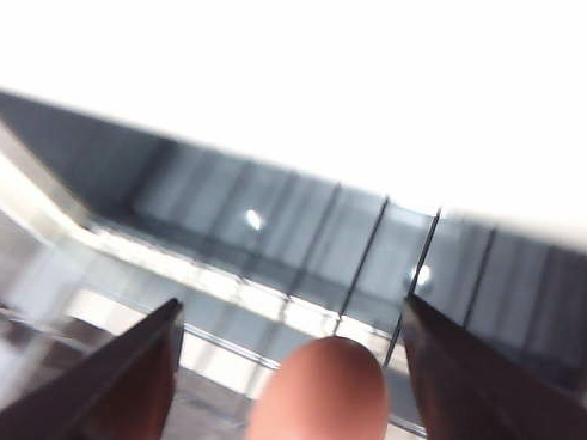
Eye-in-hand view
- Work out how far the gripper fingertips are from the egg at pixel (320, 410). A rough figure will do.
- I'd put it at 2 centimetres.
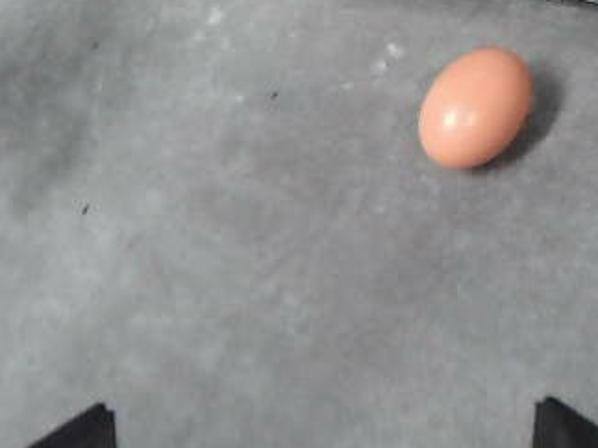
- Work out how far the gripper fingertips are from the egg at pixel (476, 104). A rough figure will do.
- I'd put it at 25 centimetres.
